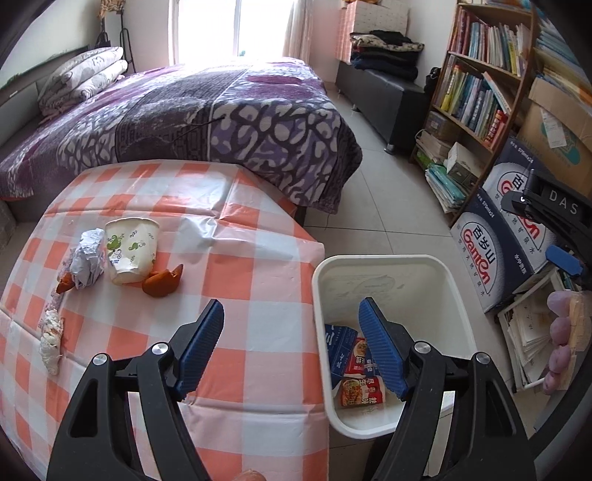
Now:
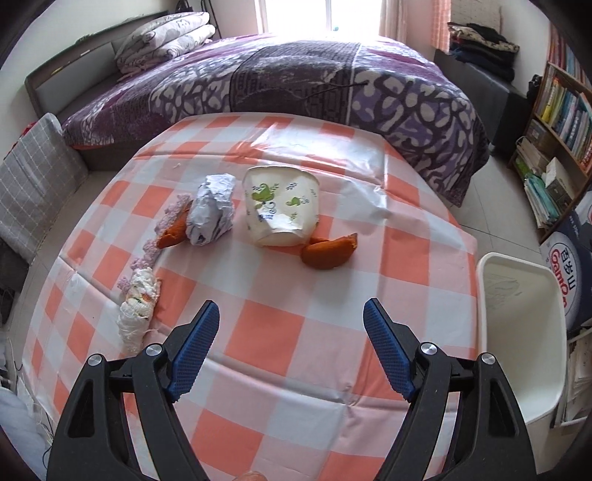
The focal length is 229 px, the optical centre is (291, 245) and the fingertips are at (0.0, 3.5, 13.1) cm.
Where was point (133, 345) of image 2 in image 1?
[51, 368]
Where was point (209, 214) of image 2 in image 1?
[81, 264]
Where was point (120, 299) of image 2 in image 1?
[41, 336]
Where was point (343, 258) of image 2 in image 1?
[171, 286]
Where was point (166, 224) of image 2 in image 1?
[63, 273]
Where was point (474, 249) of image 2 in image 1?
[314, 256]
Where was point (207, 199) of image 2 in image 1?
[79, 253]
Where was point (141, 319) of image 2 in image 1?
[52, 347]
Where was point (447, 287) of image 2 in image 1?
[271, 298]
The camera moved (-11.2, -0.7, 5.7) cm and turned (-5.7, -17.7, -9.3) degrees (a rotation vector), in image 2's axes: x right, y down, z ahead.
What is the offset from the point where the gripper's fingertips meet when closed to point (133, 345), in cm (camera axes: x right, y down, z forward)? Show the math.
Match in image 1: (51, 368)
Lens distortion: too large to triangulate
Estimated depth: about 16.6 cm
Right of the camera: about -15.4 cm
Down from the camera: about 9.8 cm
From the fingertips = (right, down, depth) - fingertips = (-15.4, 9.8, 16.6) - (0.0, 3.5, 13.1) = (-15.4, 6.3, 3.5) cm
Between the fingers? no
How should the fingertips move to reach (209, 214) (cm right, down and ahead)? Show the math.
Match in image 1: (81, 264)
Lens distortion: too large to triangulate
Estimated depth: about 20.5 cm
Right of the camera: about -7.8 cm
Down from the camera: about -2.9 cm
From the fingertips = (right, down, depth) - fingertips = (-7.8, -2.9, 20.5) - (0.0, 3.5, 13.1) = (-7.8, -6.4, 7.4) cm
Between the fingers? no
